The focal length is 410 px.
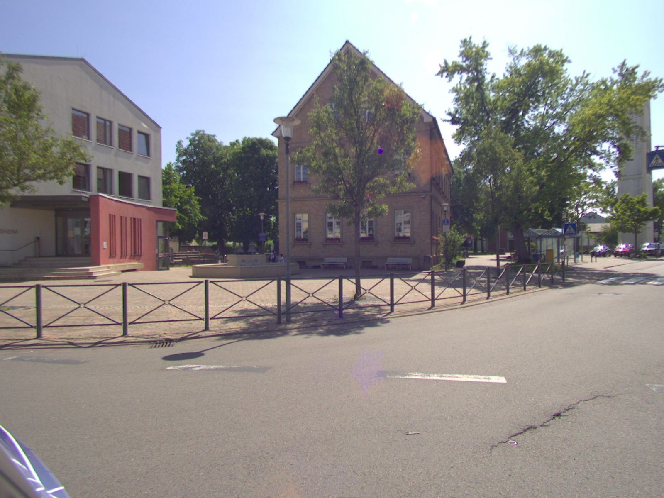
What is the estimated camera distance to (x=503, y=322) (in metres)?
8.74

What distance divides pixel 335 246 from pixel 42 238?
1772cm

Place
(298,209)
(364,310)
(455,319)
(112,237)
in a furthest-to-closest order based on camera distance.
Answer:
(298,209) → (112,237) → (364,310) → (455,319)

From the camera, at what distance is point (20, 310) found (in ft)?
37.5

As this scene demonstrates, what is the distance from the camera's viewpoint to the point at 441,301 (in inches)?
491

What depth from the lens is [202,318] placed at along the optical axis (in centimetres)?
1012

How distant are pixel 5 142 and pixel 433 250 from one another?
80.7 ft

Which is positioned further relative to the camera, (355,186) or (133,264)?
(133,264)

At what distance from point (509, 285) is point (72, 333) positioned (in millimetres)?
15200

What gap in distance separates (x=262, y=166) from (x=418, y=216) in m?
23.8

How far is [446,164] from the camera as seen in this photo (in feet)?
131

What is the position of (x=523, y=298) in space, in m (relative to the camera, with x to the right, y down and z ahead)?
(6.40, 1.60, 13.50)

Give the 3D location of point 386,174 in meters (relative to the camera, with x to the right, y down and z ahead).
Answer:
(1.66, -2.22, 12.58)

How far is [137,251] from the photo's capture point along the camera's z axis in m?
28.2

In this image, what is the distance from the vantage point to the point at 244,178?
4497cm

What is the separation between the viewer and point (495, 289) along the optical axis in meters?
15.6

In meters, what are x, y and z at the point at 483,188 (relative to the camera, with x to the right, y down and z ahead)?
(7.36, -2.84, 19.74)

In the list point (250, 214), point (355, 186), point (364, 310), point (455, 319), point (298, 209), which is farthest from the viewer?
point (250, 214)

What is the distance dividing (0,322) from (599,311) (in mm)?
14320

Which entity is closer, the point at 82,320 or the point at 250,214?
the point at 82,320

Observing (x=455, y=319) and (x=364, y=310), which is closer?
(x=455, y=319)

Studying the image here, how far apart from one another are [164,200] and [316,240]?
15511mm

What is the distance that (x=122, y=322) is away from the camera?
965 centimetres
